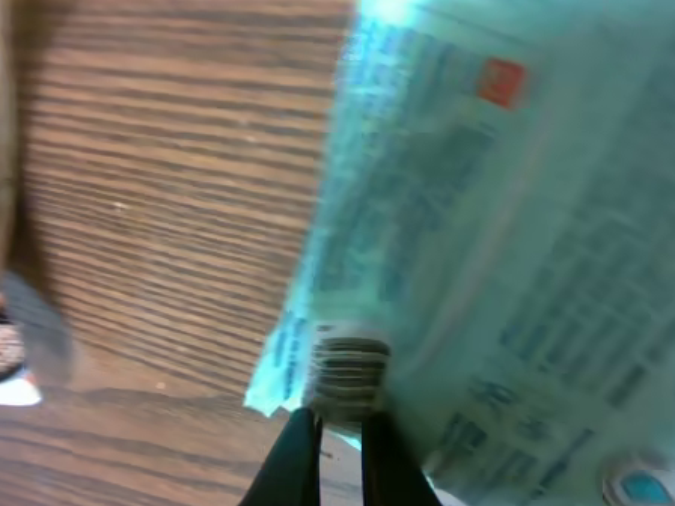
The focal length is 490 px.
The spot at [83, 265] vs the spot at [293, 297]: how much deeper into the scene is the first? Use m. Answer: From the viewpoint, the spot at [83, 265] is farther than the spot at [293, 297] by approximately 0.025m.
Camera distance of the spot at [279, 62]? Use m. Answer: Relative to the camera, the spot at [279, 62] sits at a depth of 0.099m.
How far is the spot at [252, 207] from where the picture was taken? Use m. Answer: Measured from the camera, the spot at [252, 207] is 0.111m away.
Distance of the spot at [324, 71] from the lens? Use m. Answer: The distance between the camera and the spot at [324, 71] comes out to 0.096m.
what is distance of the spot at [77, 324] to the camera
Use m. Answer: The distance from the camera to the spot at [77, 324] is 0.147m.
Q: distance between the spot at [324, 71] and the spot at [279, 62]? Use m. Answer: A straight line from the spot at [324, 71] to the spot at [279, 62] would be 0.010m long.
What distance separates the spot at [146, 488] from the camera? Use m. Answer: The depth at the spot at [146, 488] is 0.156m.
